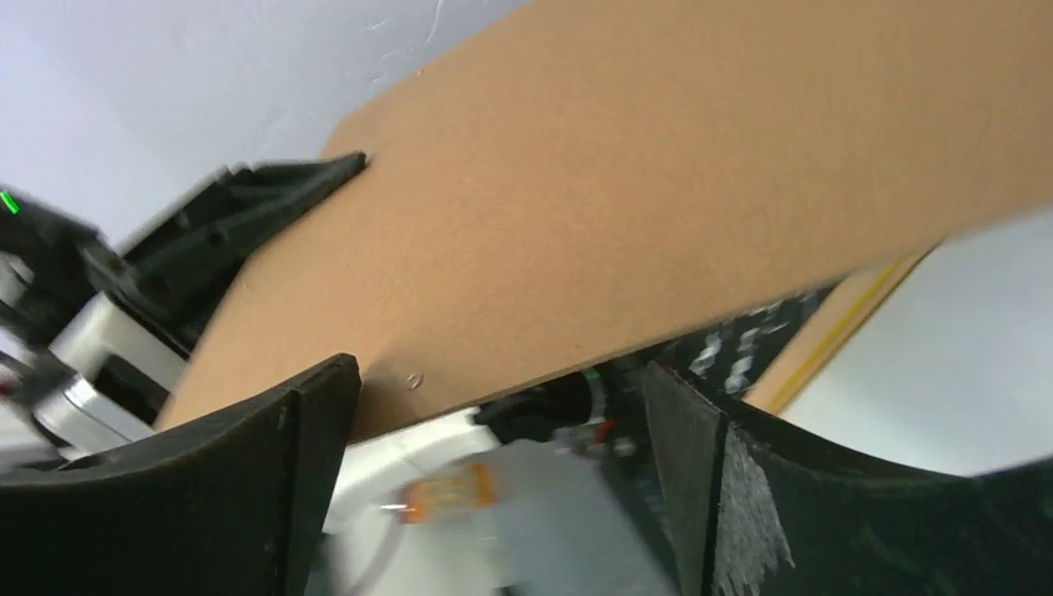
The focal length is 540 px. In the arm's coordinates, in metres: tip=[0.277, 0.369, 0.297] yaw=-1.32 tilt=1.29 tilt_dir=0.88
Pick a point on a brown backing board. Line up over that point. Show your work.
Brown backing board: at (652, 160)
Spot straight below the gripper: (988, 339)
Offset right in the image: about 0.017 m (measured in the arm's xy plane; from this camera angle, the point appears left of the landing spot)
Offset up in the image: about 0.059 m
Image right, in the arm's axes = (cos(yaw), sin(yaw)) = (cos(-1.32), sin(-1.32)) = (0.248, -0.969)
Image up, in the arm's axes = (-sin(yaw), cos(yaw)) = (0.969, 0.248)
Move = offset right * image right + offset up * image up = 0.017 * (0.248, -0.969) + 0.059 * (0.969, 0.248) = (0.061, -0.002) m
Goal = tip + move = (0.277, 0.369) + (0.061, -0.002) = (0.338, 0.367) m
Distance to move = sqrt(0.061^2 + (-0.002)^2) = 0.061 m
Lined up before the move (within 0.02 m)? 0.061 >= 0.02, so no
